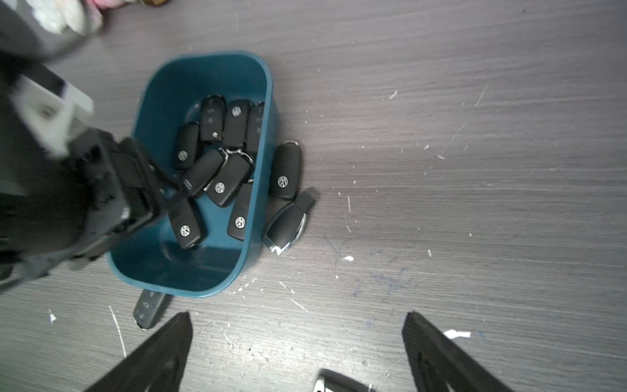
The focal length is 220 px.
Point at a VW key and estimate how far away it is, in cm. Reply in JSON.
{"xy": [285, 170], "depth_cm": 26.0}
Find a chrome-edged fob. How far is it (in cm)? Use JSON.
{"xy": [288, 225], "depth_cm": 24.8}
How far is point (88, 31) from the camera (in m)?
0.41
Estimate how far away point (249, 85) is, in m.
0.28
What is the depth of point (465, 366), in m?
0.06
